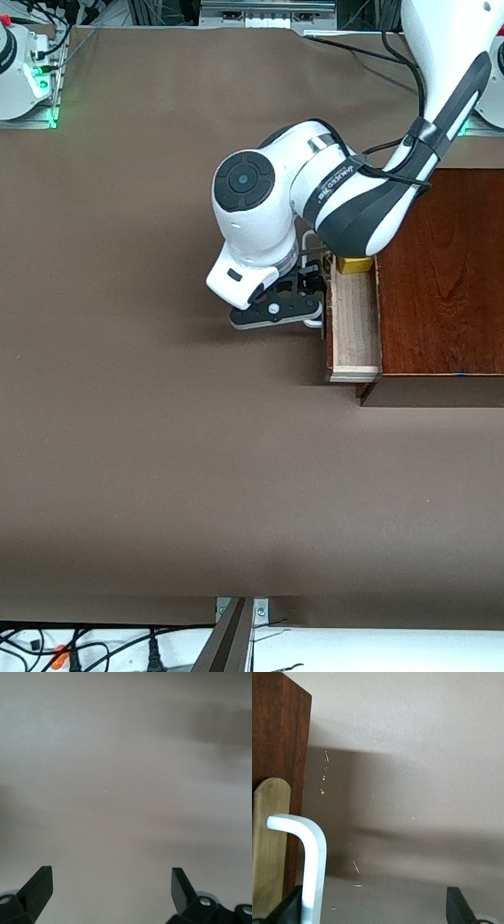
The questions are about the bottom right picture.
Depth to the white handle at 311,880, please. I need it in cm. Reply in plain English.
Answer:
The white handle at 311,880 appears at a camera distance of 13.1 cm.
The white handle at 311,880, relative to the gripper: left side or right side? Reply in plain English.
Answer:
In the photo, the white handle at 311,880 is found to the left of the gripper.
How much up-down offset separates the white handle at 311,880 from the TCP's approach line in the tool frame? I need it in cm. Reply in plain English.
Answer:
In tool coordinates, the vertical delta from the gripper's pointing axis to the white handle at 311,880 is 2.2 cm up.
